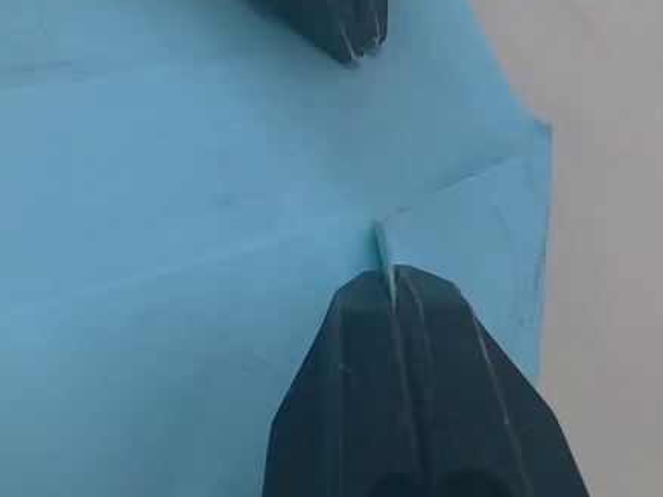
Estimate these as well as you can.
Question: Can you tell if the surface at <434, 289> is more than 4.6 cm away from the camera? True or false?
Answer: true

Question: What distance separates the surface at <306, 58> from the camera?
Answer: About 12.4 cm from the camera.

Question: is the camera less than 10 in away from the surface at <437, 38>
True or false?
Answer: true

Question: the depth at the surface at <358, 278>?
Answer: Approximately 8.6 cm.

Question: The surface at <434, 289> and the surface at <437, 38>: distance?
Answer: That's roughly 8.2 cm.

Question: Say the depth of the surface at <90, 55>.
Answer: Looks like 11.0 cm.

